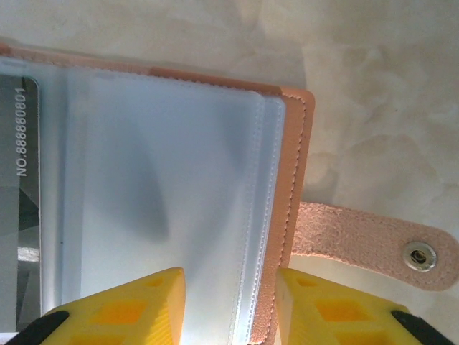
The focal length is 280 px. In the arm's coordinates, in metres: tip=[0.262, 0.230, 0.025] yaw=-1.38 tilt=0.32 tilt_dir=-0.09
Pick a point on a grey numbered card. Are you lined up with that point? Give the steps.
Grey numbered card: at (25, 129)
Going straight down, the gripper lands at: (228, 266)
Offset right in the image ≈ -0.065 m
Offset up in the image ≈ 0.050 m
Image right, in the arm's axes = (cos(yaw), sin(yaw)) = (cos(-1.38), sin(-1.38)) = (0.190, -0.982)
Image up, in the arm's axes = (-sin(yaw), cos(yaw)) = (0.982, 0.190)
Move = offset right * image right + offset up * image up = -0.065 * (0.190, -0.982) + 0.050 * (0.982, 0.190) = (0.037, 0.073) m
New position = tip + move = (0.262, 0.230) + (0.037, 0.073) = (0.299, 0.303) m
Length of the move = sqrt(0.037^2 + 0.073^2) = 0.082 m
Lined up (within 0.02 m)? 0.082 >= 0.02, so no
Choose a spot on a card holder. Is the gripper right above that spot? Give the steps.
Card holder: at (290, 180)
Going straight down, the gripper lands at: (228, 266)
Offset right in the image ≈ 0.024 m
Offset up in the image ≈ 0.032 m
Image right, in the arm's axes = (cos(yaw), sin(yaw)) = (cos(-1.38), sin(-1.38)) = (0.190, -0.982)
Image up, in the arm's axes = (-sin(yaw), cos(yaw)) = (0.982, 0.190)
Move = offset right * image right + offset up * image up = 0.024 * (0.190, -0.982) + 0.032 * (0.982, 0.190) = (0.036, -0.017) m
New position = tip + move = (0.262, 0.230) + (0.036, -0.017) = (0.298, 0.213) m
Length of the move = sqrt(0.036^2 + (-0.017)^2) = 0.040 m
Lined up (within 0.02 m)? 0.040 >= 0.02, so no
